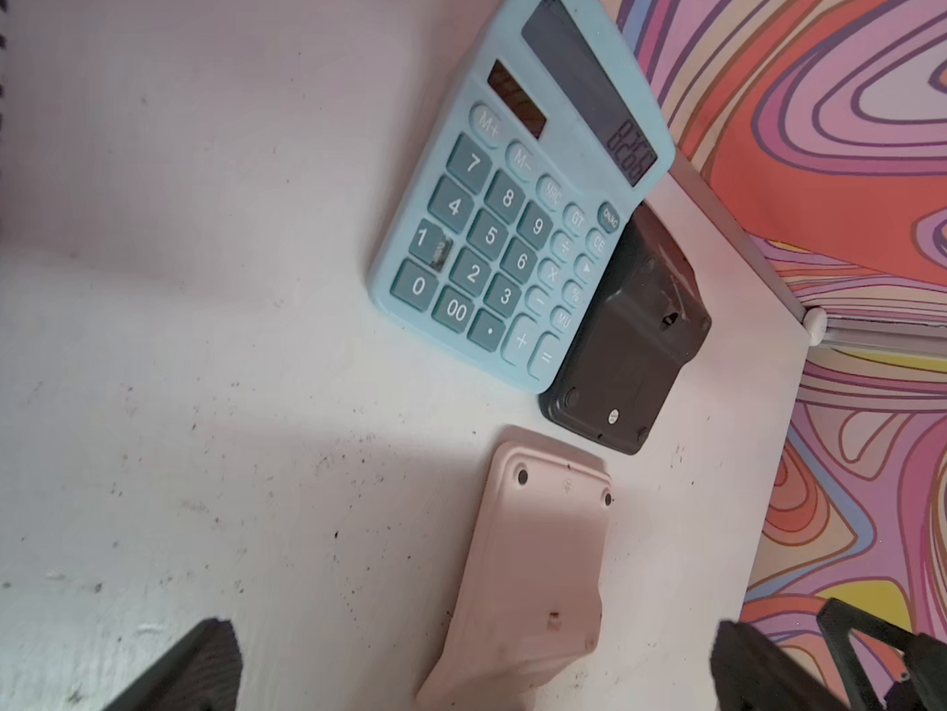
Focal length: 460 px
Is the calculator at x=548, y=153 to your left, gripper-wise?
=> No
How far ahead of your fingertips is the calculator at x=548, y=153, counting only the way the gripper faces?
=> 0.169 meters
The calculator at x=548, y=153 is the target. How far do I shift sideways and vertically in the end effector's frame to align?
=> 0.022 meters right, then 0.085 meters up
